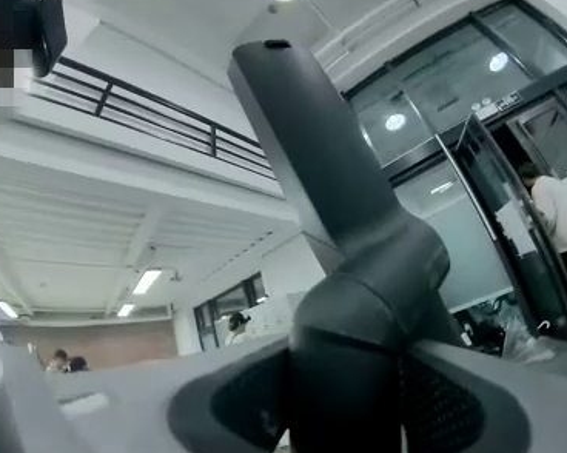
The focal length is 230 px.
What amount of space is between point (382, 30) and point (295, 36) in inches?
61.50

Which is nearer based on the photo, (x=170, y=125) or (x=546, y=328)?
(x=546, y=328)

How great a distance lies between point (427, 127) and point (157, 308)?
7.835 metres

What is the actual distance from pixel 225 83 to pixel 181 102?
1151 millimetres

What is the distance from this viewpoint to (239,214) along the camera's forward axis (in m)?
2.566

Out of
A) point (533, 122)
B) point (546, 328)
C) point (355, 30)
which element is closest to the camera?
point (546, 328)

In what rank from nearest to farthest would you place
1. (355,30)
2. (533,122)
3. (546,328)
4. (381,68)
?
(546,328) → (533,122) → (355,30) → (381,68)

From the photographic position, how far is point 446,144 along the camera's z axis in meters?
2.322

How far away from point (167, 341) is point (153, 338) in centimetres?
41.1

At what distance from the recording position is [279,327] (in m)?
3.003

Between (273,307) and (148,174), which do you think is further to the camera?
(273,307)

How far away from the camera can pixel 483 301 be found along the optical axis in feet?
6.331

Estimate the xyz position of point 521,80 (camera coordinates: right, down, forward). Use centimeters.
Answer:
(300.7, -202.0, 170.6)

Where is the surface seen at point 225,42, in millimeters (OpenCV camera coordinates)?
(-1158, -3088, 3452)

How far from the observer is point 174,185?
2052 mm

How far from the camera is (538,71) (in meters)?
1.486

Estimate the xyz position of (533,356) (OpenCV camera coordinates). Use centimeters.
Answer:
(212.9, 124.2, 113.6)

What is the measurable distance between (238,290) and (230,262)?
838 mm

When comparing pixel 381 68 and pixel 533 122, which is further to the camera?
pixel 381 68

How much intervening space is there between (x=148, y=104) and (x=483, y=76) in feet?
14.410

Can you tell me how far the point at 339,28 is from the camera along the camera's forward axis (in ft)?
10.750

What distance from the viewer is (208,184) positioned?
231.8 cm

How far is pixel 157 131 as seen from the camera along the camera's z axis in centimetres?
246.8
